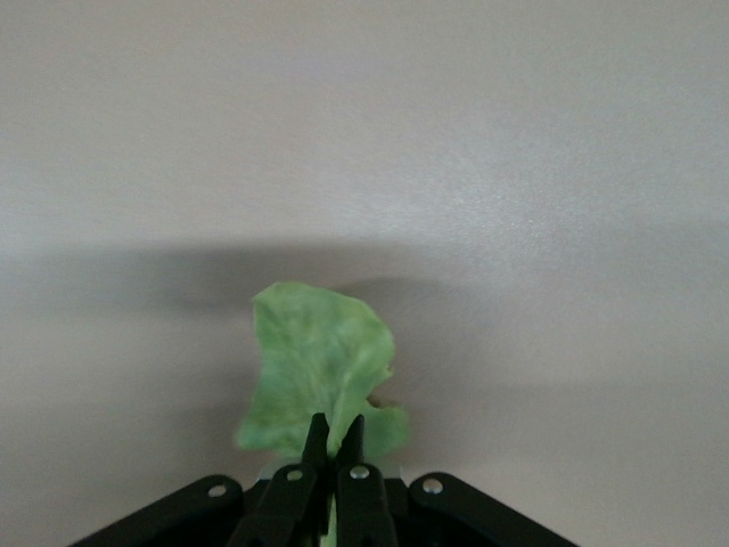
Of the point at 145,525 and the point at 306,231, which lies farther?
the point at 306,231

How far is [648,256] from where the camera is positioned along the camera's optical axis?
0.613ft

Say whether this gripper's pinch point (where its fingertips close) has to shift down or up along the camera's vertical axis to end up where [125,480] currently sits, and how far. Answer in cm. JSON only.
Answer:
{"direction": "down", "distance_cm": 3.1}

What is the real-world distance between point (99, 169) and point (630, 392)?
0.247 meters

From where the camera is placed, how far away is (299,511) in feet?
0.325

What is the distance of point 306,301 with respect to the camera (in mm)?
166

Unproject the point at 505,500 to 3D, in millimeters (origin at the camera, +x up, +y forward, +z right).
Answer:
(-100, 194, 61)

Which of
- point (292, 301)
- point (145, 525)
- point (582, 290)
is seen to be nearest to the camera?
point (145, 525)

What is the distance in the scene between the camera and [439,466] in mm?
193

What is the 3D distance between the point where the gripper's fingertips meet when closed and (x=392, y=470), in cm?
3.5

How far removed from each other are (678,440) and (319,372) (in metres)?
0.162

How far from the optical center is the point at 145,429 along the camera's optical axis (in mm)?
191

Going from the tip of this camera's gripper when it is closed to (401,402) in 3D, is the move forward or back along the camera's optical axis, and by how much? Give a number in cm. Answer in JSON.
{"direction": "forward", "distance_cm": 2.7}

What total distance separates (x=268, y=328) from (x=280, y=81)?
0.101 metres

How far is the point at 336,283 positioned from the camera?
0.187m

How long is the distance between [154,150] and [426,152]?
11.4 cm

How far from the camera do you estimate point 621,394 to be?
0.191 m

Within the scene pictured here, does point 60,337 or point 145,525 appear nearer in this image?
point 145,525

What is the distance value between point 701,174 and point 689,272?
42 millimetres

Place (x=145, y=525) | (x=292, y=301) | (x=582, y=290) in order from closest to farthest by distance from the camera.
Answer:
(x=145, y=525) → (x=292, y=301) → (x=582, y=290)

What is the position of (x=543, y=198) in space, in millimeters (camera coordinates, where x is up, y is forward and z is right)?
(32, 185, 74)

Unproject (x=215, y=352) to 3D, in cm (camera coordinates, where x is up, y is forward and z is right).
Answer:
(-3.3, 18.9, -6.5)

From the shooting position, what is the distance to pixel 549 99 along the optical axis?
18.2cm

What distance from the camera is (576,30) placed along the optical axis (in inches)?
7.09

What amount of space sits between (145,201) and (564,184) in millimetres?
177

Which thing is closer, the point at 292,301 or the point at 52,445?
the point at 292,301

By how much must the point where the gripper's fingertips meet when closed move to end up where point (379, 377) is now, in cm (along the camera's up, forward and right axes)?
(2.1, 0.2, 1.6)
